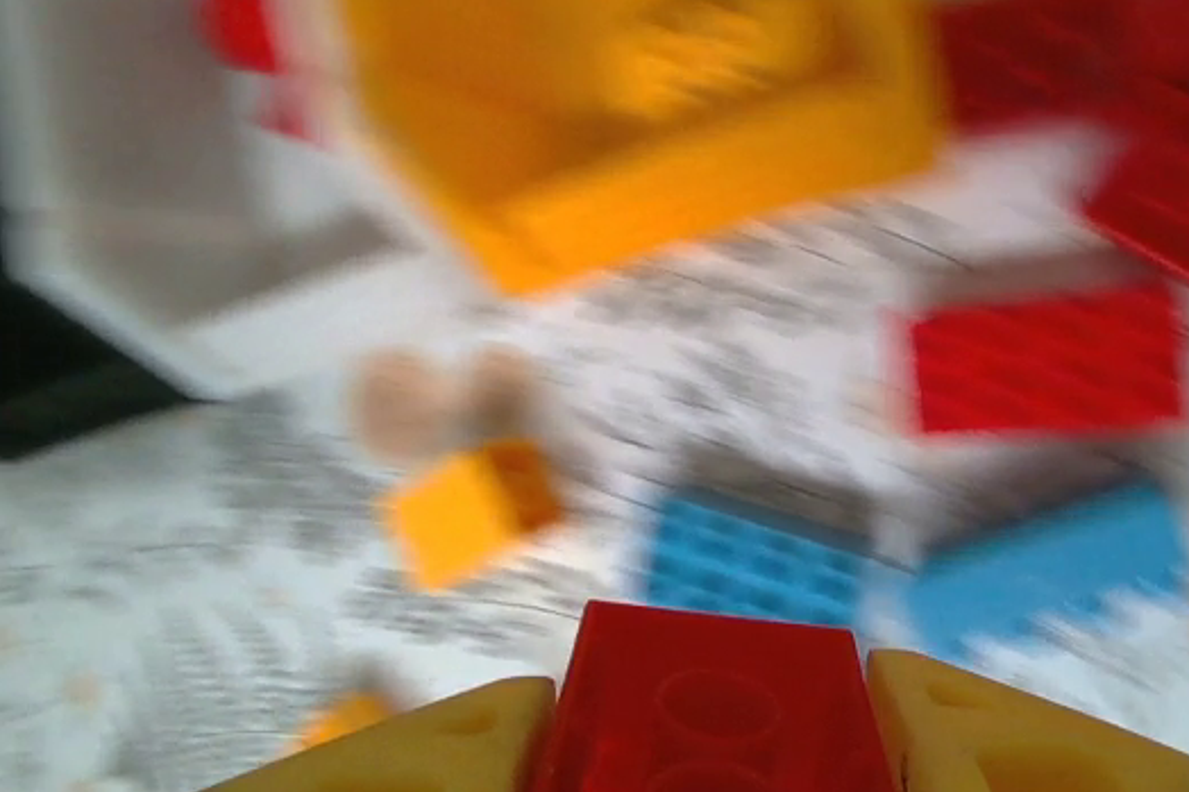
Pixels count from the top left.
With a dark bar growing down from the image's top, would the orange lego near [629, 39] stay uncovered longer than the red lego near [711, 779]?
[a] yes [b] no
b
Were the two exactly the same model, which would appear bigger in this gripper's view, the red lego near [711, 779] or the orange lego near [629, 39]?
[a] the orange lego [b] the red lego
b
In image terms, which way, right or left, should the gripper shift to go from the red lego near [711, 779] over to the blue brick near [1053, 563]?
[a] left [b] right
b
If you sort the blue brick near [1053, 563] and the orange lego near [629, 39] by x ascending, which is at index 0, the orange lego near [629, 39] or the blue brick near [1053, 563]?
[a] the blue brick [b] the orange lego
b
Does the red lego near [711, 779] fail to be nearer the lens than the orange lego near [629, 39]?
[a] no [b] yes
a
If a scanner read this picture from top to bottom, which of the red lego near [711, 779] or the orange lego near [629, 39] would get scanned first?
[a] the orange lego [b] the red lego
a
